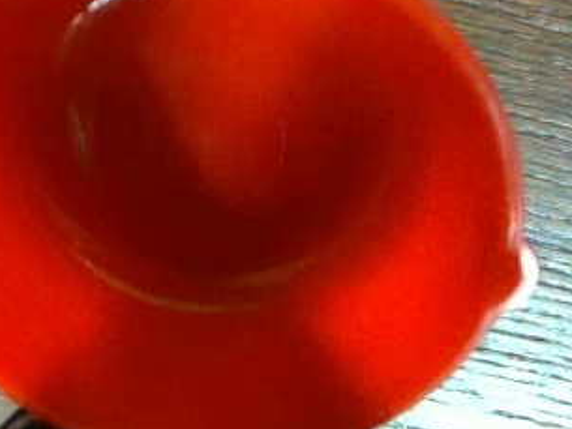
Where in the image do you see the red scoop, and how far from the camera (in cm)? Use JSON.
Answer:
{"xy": [199, 158], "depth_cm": 7.8}

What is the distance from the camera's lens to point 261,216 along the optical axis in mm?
82

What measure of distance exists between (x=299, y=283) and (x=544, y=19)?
0.045 m

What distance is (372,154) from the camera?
0.254 ft

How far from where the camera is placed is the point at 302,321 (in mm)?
81

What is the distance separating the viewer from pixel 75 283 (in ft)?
0.257

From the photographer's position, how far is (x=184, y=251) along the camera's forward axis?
0.273 ft

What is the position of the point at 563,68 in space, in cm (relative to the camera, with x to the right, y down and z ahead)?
(3.4, -1.9, 8.1)

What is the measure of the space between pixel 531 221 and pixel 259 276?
0.127ft

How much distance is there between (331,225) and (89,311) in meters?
0.034

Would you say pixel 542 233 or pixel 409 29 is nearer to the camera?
pixel 409 29

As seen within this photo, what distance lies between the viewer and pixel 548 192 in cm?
8.8

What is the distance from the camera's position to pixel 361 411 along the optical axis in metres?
0.073

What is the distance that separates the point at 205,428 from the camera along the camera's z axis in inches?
2.90

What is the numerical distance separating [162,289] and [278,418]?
2.3 cm

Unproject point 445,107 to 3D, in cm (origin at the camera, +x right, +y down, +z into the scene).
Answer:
(1.8, -1.2, 7.1)
